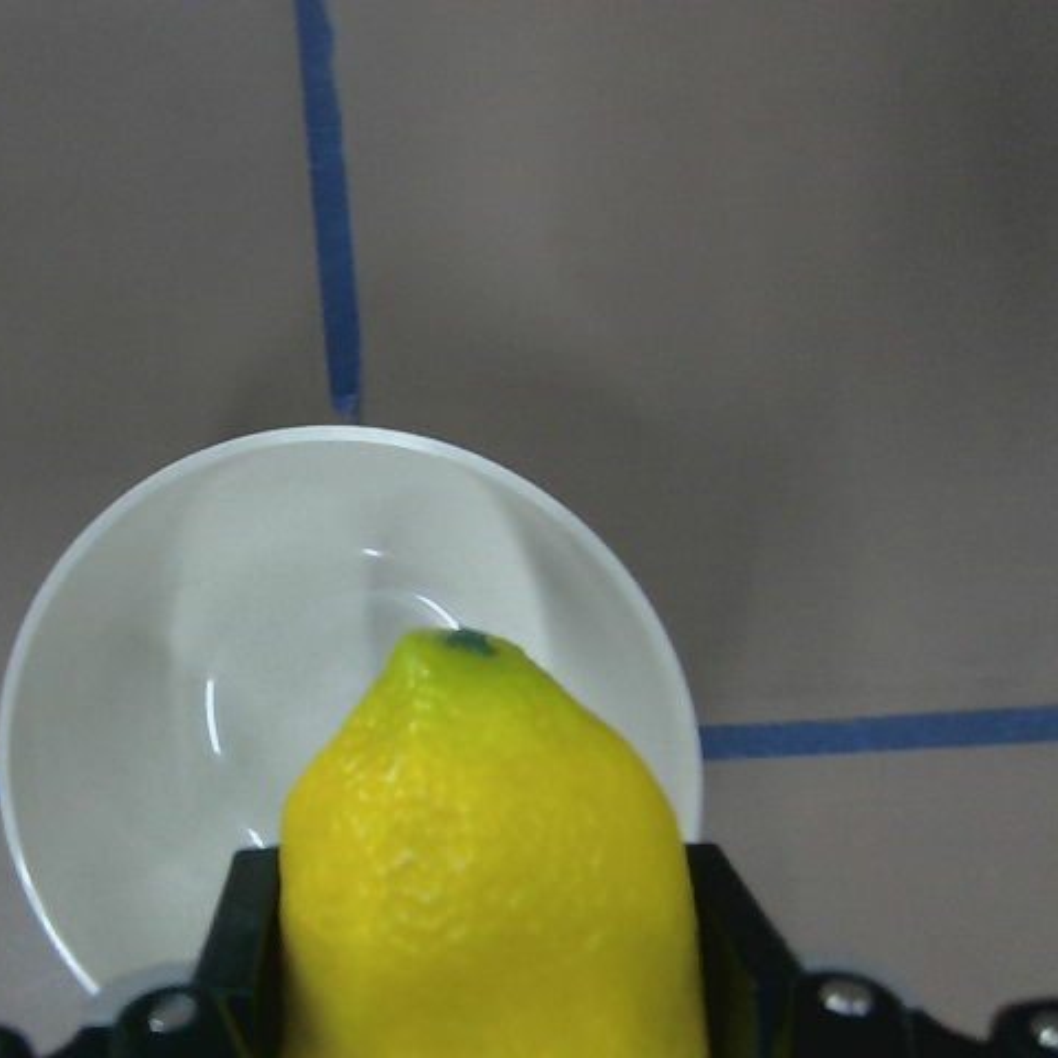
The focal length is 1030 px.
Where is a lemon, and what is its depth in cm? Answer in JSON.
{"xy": [497, 860], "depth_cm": 12.8}
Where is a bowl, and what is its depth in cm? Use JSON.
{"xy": [175, 662], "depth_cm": 27.1}
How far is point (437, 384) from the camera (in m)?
0.276
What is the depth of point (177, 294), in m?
0.280
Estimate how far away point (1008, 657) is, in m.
0.269
